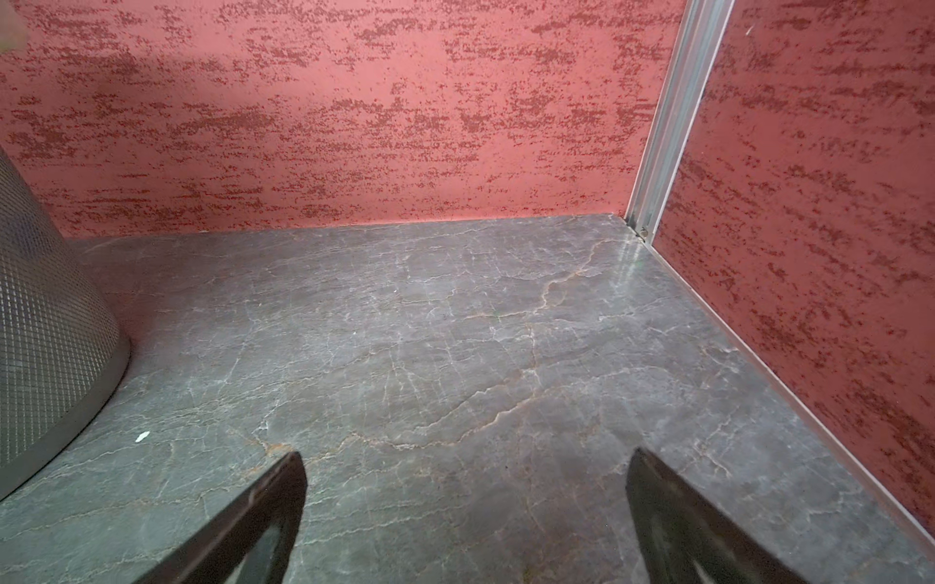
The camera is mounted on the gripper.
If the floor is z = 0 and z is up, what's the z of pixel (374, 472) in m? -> 0.000
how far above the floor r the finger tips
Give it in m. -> 0.111
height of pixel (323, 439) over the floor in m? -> 0.000
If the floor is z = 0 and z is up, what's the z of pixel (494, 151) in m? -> 0.077
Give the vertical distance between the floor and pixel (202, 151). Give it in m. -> 0.090
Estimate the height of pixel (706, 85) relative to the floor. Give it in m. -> 0.147
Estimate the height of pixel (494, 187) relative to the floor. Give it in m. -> 0.030
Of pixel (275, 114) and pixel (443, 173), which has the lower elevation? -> pixel (443, 173)
